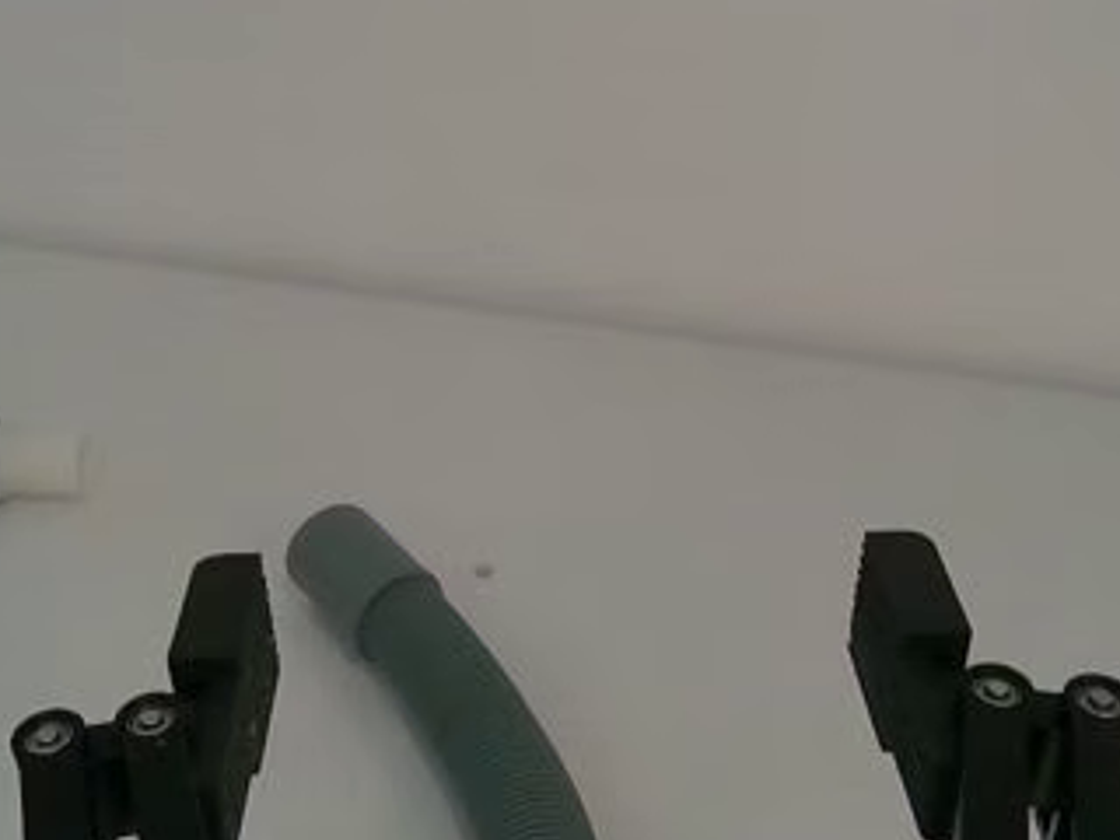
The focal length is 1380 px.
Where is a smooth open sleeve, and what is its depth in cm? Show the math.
Location: (355, 565)
Edge pixels: (406, 723), (499, 662)
Apparent span = sqrt((499 - 406)^2 + (723 - 662)^2) = 111 px
Physical span: about 2.5 cm
Depth = focal length * physical span / apparent span = 1380 * 2.5 / 111 = 31.1 cm
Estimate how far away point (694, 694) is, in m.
0.326
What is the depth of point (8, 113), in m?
0.539
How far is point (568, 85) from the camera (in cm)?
46.8
